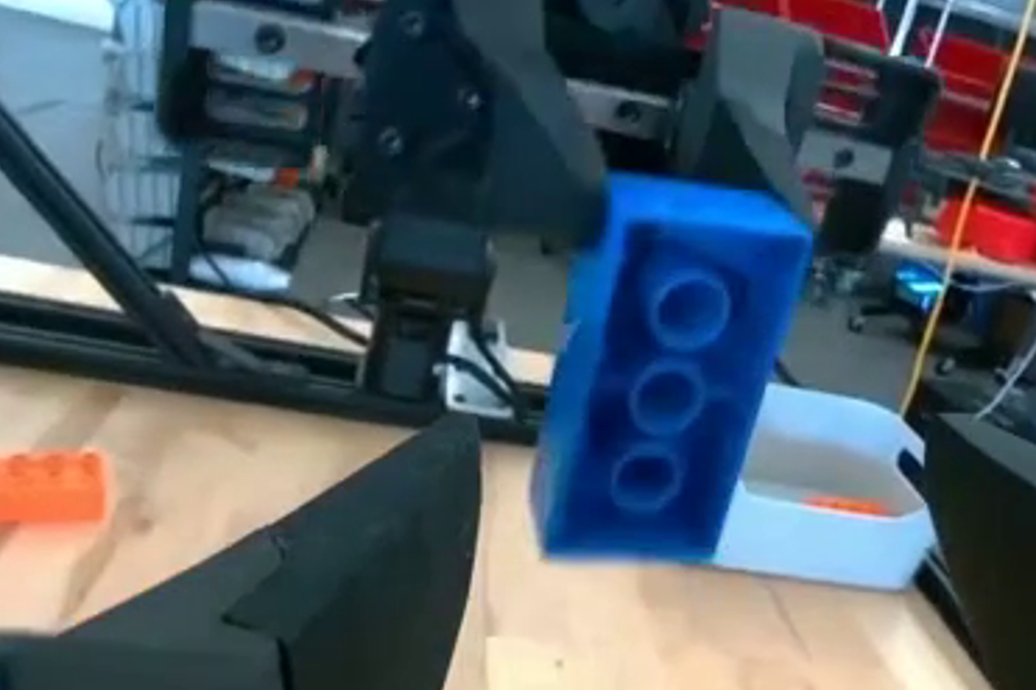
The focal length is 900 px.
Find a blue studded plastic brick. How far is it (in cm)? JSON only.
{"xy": [688, 277], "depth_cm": 14.1}
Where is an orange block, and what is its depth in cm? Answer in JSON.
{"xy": [43, 487], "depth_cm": 44.9}
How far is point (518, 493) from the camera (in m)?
0.596
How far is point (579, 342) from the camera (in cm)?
15.2
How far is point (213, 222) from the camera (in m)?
2.659
